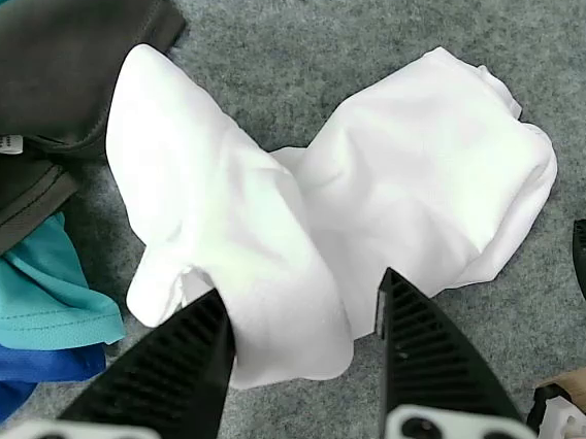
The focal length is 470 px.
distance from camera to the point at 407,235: 0.220 meters
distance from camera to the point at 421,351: 0.098 meters
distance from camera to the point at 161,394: 0.087 meters
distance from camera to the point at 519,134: 0.222 meters
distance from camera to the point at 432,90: 0.233 meters
